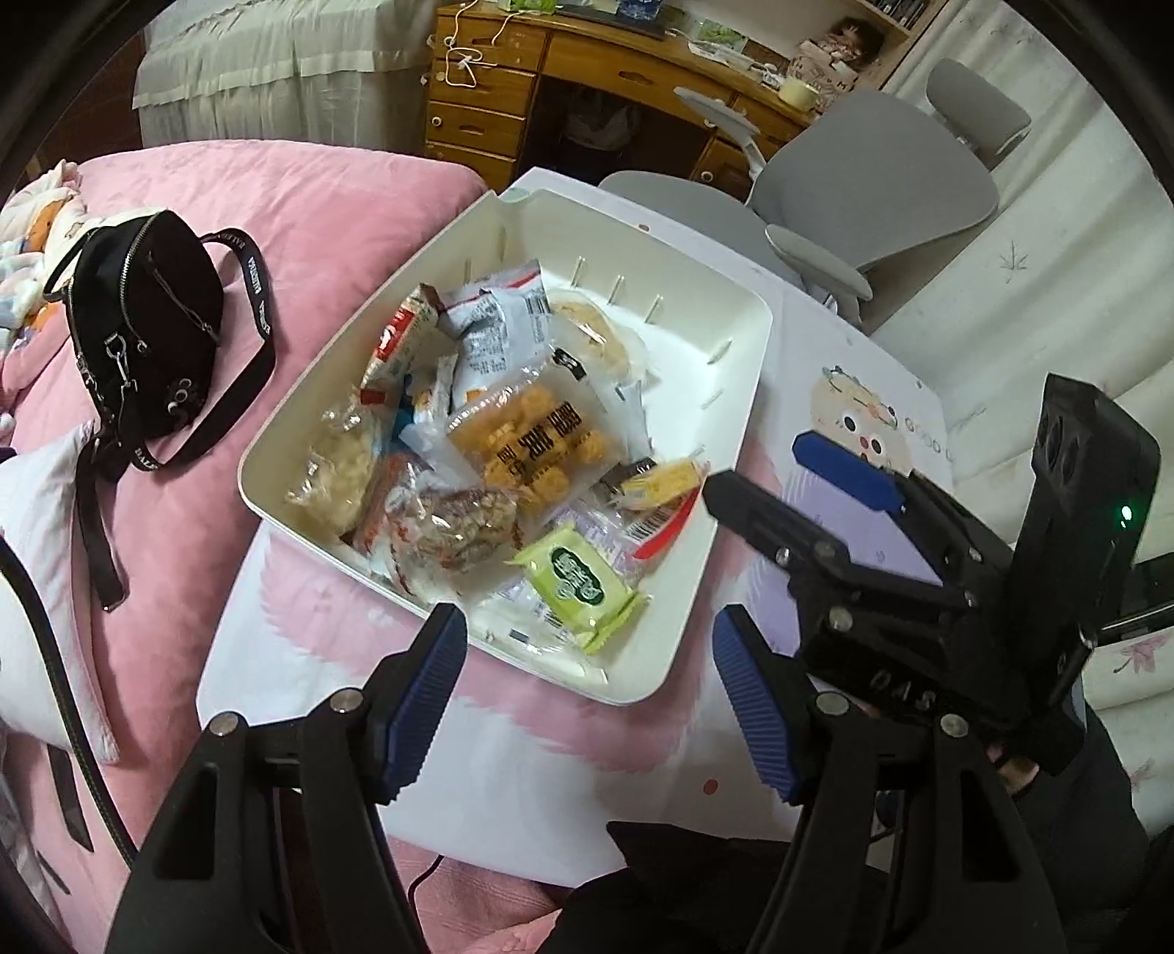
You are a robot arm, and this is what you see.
Edge to edge, the green packet at pixel (564, 568) spans 40 mm.
Of the white plastic storage bin at pixel (703, 329) and the green packet at pixel (564, 568), the one nearer the lens is the green packet.
Measured along its longest side, the green packet at pixel (564, 568) is about 66 mm.
